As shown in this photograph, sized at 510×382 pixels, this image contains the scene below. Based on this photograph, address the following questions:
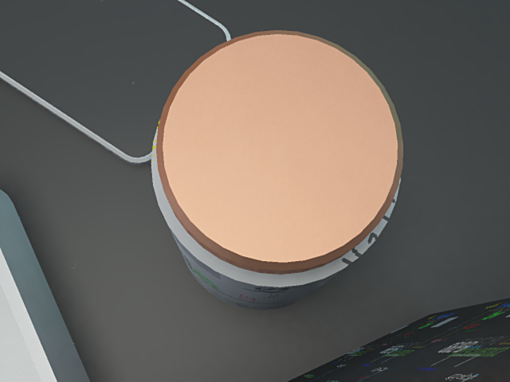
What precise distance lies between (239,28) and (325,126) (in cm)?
17.9

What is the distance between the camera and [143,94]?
0.381 m

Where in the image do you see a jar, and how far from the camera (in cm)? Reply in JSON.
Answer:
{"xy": [276, 165], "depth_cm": 22.8}

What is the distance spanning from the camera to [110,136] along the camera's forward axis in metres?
0.377

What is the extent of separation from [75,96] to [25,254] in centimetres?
7.7

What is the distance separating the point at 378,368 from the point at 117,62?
20.8cm

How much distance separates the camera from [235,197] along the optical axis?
0.742 ft

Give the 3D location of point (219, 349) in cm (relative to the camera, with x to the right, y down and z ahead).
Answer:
(-1.6, 7.0, 36.8)

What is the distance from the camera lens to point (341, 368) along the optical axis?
0.296 m

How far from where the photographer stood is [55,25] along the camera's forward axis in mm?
386

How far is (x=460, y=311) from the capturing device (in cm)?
30.4

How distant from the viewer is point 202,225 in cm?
22.4

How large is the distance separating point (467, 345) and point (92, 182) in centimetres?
22.9

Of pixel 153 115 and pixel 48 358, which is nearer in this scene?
pixel 48 358

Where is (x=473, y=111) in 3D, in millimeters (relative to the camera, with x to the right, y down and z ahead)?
(102, -37, 393)

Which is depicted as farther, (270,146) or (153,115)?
(153,115)

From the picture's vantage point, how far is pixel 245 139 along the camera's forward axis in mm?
229

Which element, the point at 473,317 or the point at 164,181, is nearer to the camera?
the point at 164,181
